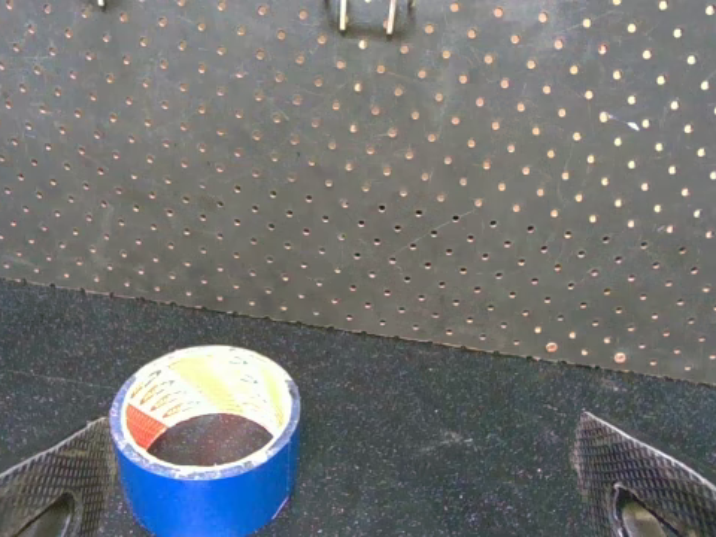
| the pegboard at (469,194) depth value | 33.0 cm |
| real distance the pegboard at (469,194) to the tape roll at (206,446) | 22.8 cm |
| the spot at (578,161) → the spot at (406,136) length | 11.0 cm |
